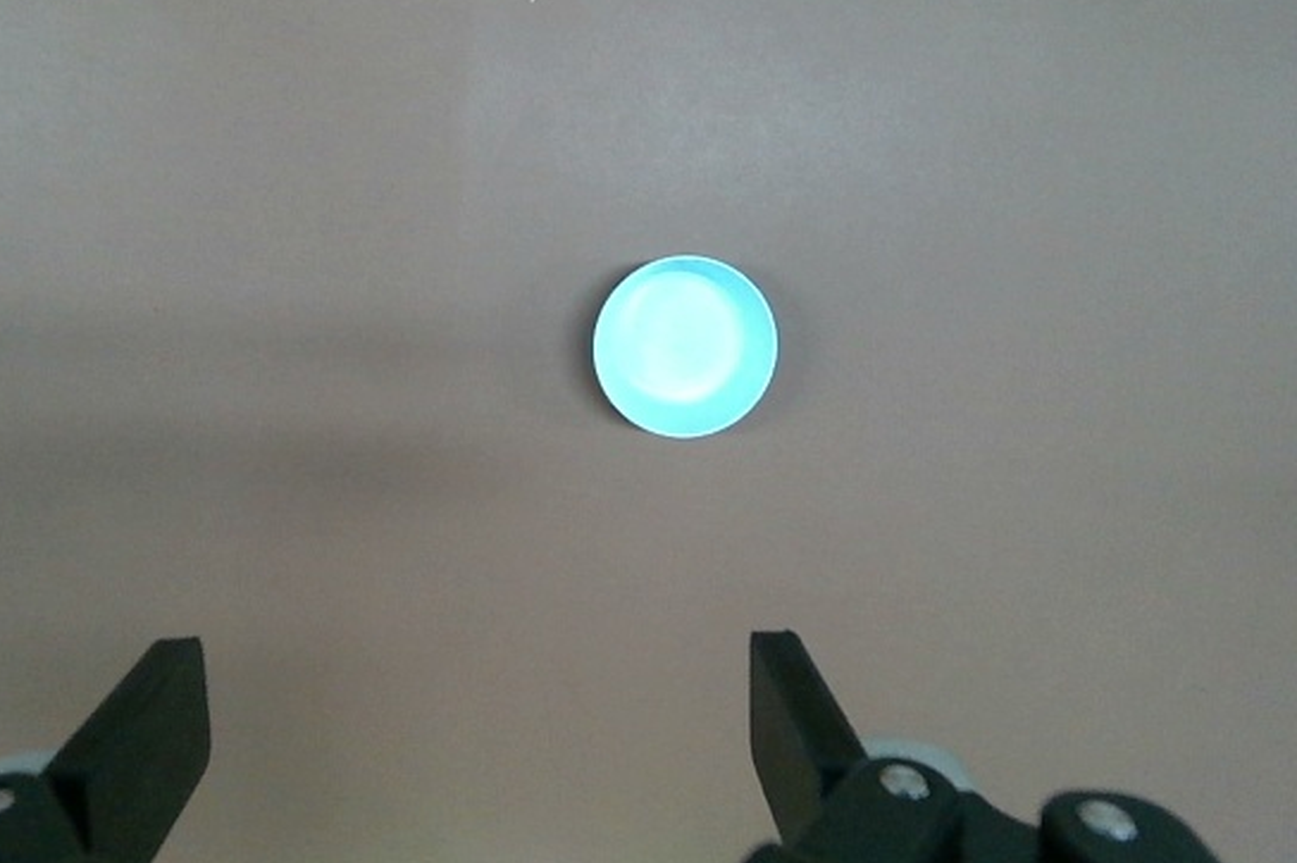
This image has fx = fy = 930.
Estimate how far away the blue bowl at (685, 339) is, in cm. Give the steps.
Physical span ~ 12.1 cm
Edges: (594, 346), (776, 346)
Span in pixels = 776 - 594 = 182 px
Distance from the camera = focal length * physical span / span in pixels = 930 * 12.1 / 182 = 61.8 cm
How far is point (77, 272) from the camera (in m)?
0.646
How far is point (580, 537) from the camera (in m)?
0.663
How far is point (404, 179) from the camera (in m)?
0.634
